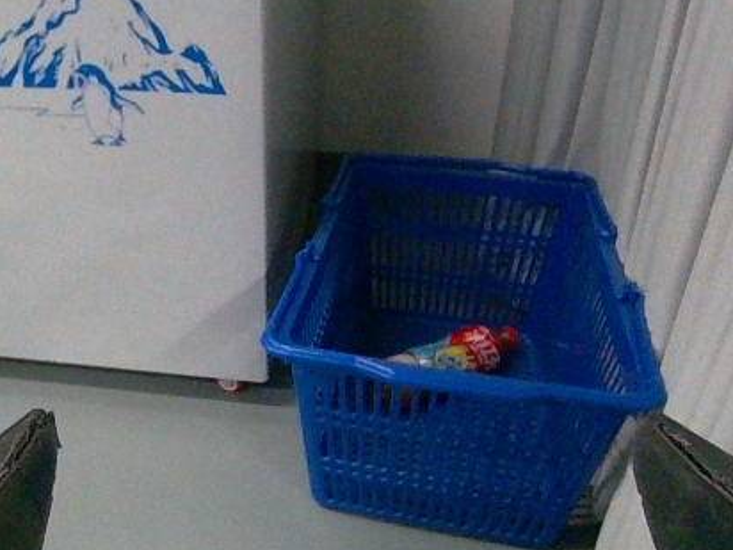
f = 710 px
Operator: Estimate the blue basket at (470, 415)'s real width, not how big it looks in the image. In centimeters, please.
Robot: 32.8 cm.
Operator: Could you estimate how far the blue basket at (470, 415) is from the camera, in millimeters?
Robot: 647 mm.
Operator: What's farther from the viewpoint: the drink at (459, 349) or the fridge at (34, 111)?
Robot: The drink.
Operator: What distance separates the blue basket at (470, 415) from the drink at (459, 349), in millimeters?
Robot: 235 mm.
